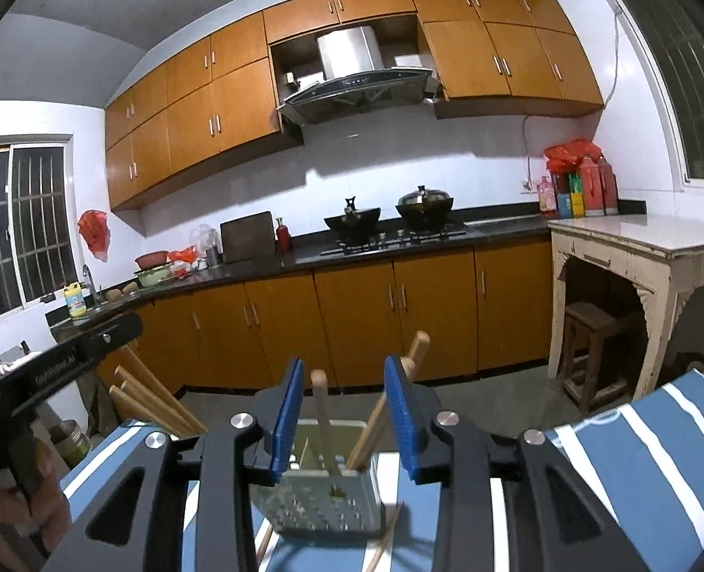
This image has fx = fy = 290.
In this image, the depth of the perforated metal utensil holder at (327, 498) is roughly 0.211 m.
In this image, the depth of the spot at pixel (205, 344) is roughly 1.629 m.
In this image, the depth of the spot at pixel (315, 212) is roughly 1.898 m.
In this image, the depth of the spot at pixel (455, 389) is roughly 1.397 m.
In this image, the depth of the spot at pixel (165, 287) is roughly 1.659 m.
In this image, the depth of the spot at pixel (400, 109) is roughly 1.641 m.
